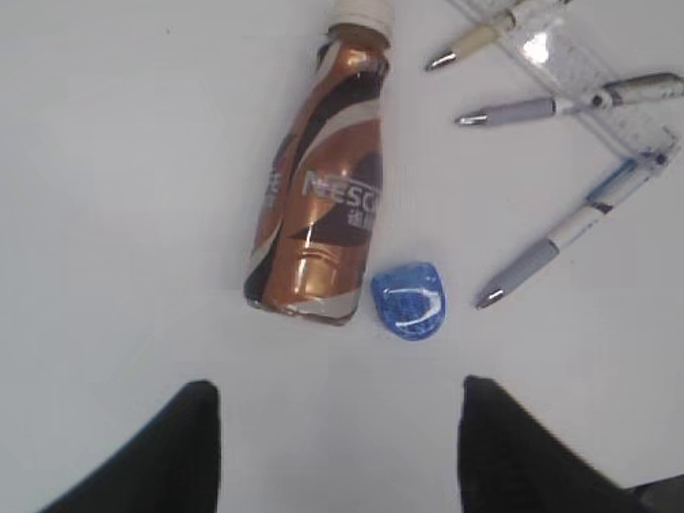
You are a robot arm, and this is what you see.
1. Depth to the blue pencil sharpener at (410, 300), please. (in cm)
35.7 cm.
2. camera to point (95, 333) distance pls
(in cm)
35.2 cm.
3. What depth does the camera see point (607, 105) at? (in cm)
38.3 cm.
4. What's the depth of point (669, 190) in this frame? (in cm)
39.7 cm.
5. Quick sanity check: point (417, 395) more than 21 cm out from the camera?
Yes.
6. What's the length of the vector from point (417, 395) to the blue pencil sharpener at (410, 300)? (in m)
0.059 m.
